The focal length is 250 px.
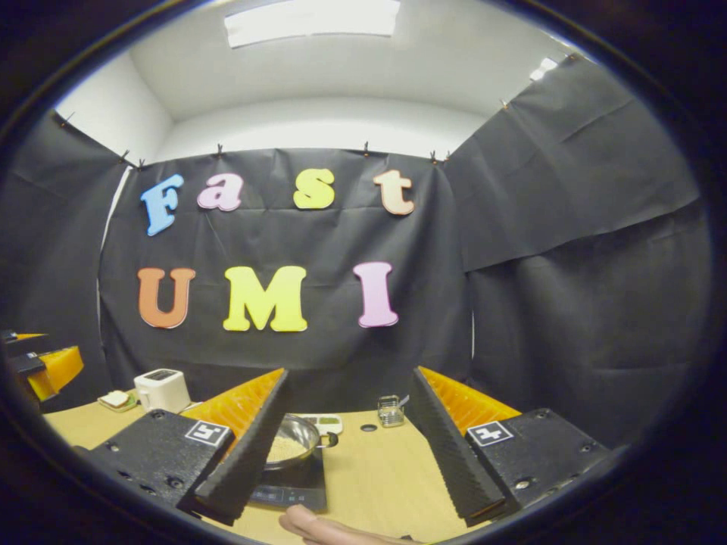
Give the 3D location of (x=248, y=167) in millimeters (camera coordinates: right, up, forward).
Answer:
(-614, 656, 1103)

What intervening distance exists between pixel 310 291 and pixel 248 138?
116.7 centimetres

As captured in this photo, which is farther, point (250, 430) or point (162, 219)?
point (162, 219)

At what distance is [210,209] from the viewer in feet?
3.223

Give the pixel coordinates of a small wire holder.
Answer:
(391, 411)

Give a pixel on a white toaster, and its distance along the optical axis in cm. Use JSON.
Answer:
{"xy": [161, 388], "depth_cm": 49.5}

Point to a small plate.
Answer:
[118,400]

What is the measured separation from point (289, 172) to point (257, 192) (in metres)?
0.216

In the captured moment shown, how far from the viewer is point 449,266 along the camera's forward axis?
1096 millimetres

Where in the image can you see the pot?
(295, 441)

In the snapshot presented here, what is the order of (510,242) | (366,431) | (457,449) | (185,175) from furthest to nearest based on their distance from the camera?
(185,175) → (510,242) → (366,431) → (457,449)

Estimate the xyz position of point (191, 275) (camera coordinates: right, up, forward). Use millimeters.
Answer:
(-764, -8, 885)

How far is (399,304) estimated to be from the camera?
1.044m

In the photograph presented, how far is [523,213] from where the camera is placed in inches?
29.22

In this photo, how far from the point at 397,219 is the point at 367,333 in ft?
2.055

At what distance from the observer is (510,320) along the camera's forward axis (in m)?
0.786

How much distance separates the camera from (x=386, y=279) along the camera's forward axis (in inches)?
41.47

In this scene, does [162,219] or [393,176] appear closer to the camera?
[162,219]

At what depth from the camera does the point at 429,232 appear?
3.787ft

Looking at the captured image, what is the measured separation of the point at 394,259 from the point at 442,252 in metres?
0.247

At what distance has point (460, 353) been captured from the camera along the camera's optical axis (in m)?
0.984
